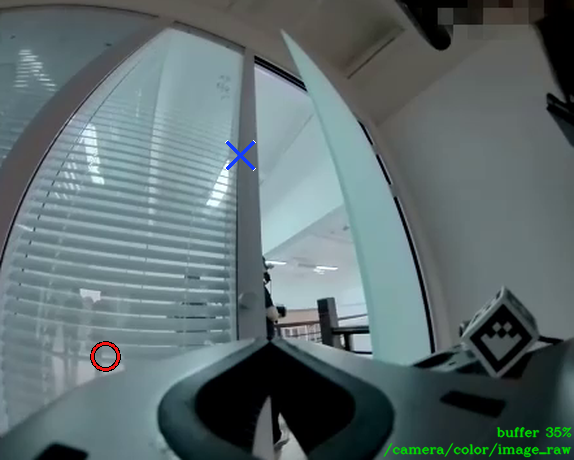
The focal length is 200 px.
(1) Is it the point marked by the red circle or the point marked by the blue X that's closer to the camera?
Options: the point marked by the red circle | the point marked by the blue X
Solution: the point marked by the red circle
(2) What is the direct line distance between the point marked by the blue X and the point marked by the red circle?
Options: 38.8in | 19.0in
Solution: 19.0in
